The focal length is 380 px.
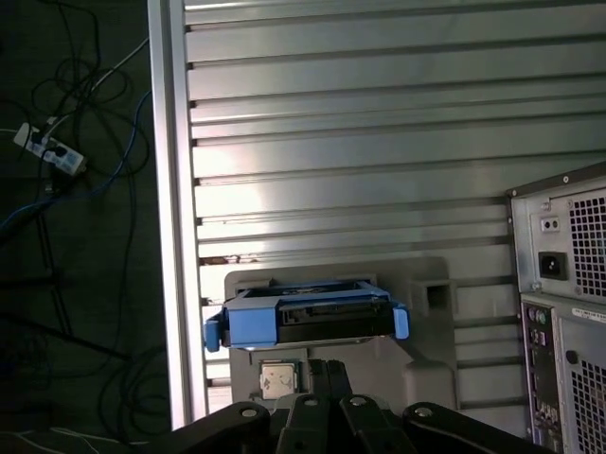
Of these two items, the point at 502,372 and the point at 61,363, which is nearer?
the point at 502,372

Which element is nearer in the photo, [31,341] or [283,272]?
[283,272]

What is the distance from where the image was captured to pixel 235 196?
37.4 centimetres

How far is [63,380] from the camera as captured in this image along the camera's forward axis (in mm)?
1189

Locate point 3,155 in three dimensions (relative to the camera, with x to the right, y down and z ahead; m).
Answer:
(-0.965, -0.247, 1.192)

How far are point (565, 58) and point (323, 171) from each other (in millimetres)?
274

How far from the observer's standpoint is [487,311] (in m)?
0.368

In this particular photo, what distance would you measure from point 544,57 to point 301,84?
0.250 meters

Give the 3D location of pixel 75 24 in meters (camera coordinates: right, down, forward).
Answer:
(-0.749, -0.685, 1.217)

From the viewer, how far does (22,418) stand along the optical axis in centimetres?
118.5

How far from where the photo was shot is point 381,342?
360 mm

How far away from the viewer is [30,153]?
3.894 ft

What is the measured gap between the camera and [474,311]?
1.207 ft

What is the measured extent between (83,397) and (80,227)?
54.8 centimetres

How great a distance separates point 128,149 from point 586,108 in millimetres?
1205

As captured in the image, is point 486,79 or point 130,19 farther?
point 130,19

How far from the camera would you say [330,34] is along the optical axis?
37.9 cm

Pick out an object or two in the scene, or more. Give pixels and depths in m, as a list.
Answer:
- grey holder (431,285): 0.325 m
- disk (331,319): 0.215 m
